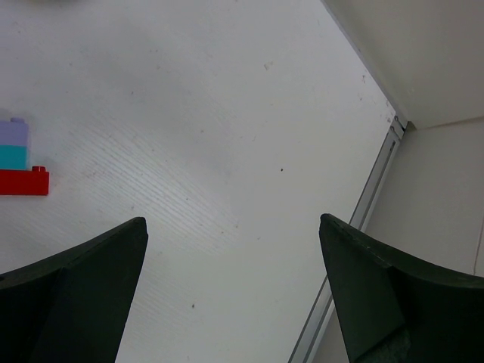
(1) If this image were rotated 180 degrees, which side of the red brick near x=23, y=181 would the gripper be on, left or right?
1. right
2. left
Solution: 2.
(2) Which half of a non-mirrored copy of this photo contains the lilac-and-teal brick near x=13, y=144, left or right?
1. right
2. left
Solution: 2.
